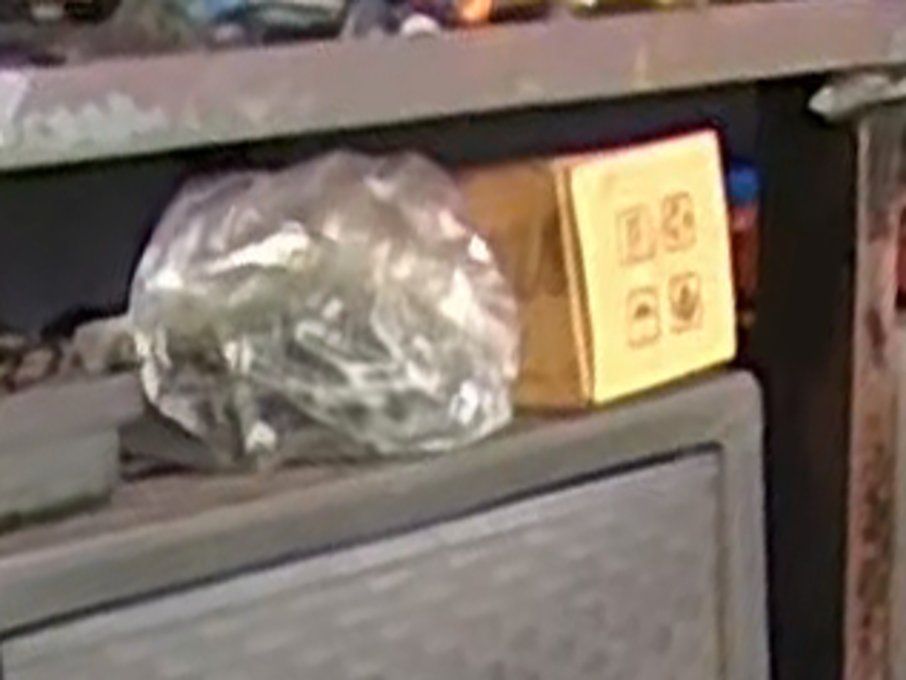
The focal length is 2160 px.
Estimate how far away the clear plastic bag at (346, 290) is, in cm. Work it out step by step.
Edge pixels: (126, 320), (520, 320)
True size ≈ 12.8 cm
Size in pixels = 520 − 126 = 394 px
Distance = focal length × true size ÷ size in pixels = 2160 × 12.8 ÷ 394 = 70.2 cm
